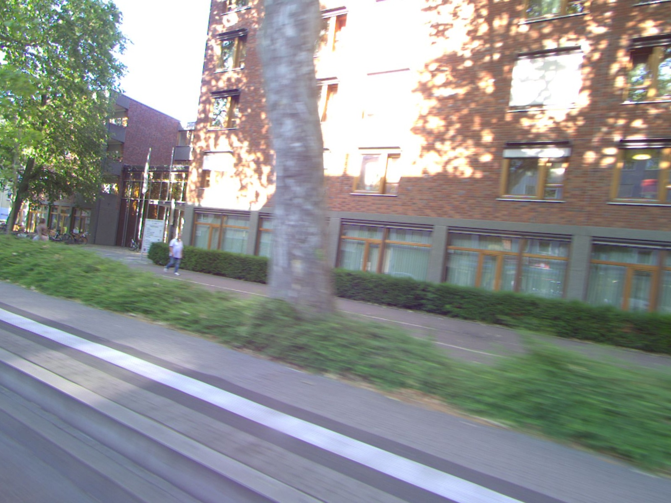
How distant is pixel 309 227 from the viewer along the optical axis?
5326 mm

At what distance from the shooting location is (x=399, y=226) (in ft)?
54.9

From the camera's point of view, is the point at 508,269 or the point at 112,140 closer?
the point at 508,269

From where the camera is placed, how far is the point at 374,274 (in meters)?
15.6

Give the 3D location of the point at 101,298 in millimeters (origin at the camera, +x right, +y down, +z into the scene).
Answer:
(-3724, 712, 6361)

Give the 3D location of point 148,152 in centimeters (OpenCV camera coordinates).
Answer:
(-1840, -937, 3982)

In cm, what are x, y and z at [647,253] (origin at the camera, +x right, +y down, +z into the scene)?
(964, 6, 1342)

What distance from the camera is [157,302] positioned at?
6301 millimetres

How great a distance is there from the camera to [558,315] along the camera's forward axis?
12.2m

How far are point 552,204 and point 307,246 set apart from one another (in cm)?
1178

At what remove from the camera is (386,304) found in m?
14.6

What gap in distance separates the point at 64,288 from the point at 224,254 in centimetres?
1124

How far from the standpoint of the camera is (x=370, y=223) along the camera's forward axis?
678 inches

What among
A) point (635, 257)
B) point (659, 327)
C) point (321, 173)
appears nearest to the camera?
point (321, 173)

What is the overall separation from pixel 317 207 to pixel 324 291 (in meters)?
1.04

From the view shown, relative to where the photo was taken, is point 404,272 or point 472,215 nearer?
point 472,215

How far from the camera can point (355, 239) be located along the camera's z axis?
17.6 meters

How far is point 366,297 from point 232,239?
9261mm

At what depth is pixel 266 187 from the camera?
779 inches

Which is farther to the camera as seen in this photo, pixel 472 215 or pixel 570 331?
pixel 472 215

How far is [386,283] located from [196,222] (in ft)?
40.2

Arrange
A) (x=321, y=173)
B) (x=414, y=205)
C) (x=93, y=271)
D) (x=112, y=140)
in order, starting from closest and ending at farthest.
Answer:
(x=321, y=173), (x=93, y=271), (x=414, y=205), (x=112, y=140)

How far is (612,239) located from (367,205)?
27.6 ft
